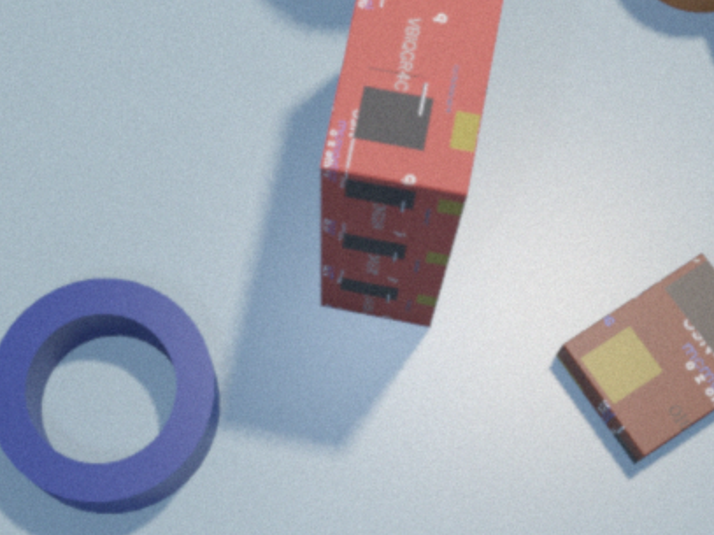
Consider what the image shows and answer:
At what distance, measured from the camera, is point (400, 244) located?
675 mm

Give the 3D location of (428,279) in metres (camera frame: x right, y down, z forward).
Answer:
(0.034, 0.006, 0.719)

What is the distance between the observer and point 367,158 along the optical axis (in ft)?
1.97

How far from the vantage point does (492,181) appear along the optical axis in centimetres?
82.9

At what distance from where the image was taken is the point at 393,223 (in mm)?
649

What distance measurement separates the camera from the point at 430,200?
61.2cm

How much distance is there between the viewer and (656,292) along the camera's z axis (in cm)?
78.6

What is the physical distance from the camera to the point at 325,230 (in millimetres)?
677

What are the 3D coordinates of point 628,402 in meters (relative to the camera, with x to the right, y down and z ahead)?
(0.138, 0.068, 0.769)

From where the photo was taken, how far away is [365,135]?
60.3 centimetres

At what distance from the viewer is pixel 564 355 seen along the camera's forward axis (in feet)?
2.58

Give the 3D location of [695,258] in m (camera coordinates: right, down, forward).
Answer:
(0.177, -0.005, 0.792)
